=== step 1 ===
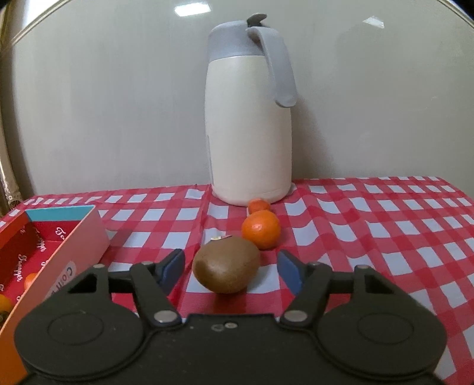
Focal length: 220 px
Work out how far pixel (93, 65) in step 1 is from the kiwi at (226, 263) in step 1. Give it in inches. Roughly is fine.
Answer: The vector from pixel (93, 65) in step 1 to the kiwi at (226, 263) in step 1 has a length of 20 inches.
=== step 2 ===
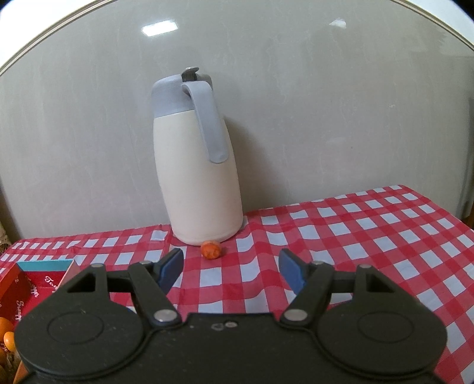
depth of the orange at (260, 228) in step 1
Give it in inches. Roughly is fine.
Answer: The depth of the orange at (260, 228) in step 1 is 9 inches.
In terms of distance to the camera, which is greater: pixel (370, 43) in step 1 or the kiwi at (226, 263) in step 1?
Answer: Of pixel (370, 43) in step 1 and the kiwi at (226, 263) in step 1, the one farther from the camera is pixel (370, 43) in step 1.
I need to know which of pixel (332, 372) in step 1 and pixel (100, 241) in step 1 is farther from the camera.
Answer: Of pixel (332, 372) in step 1 and pixel (100, 241) in step 1, the one with the larger depth is pixel (100, 241) in step 1.
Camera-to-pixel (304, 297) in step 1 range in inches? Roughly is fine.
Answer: The z-distance from the camera to pixel (304, 297) in step 1 is 3 inches.
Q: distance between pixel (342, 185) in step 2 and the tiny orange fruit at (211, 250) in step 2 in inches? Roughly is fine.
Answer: The direct distance between pixel (342, 185) in step 2 and the tiny orange fruit at (211, 250) in step 2 works out to 14 inches.
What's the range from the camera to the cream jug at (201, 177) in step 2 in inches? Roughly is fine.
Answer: The picture puts the cream jug at (201, 177) in step 2 at a depth of 12 inches.
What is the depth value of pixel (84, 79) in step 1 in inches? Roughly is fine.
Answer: Measured from the camera, pixel (84, 79) in step 1 is 14 inches away.
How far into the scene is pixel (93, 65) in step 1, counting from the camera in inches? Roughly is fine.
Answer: The distance from the camera to pixel (93, 65) in step 1 is 14 inches.
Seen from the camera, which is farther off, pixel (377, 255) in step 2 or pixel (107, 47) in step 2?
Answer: Comparing pixel (107, 47) in step 2 and pixel (377, 255) in step 2, the more distant object is pixel (107, 47) in step 2.
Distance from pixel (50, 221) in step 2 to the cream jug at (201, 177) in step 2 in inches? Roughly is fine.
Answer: From the cream jug at (201, 177) in step 2 to pixel (50, 221) in step 2 it is 20 inches.
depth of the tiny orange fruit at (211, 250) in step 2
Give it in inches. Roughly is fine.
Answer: The camera's distance to the tiny orange fruit at (211, 250) in step 2 comes out to 12 inches.
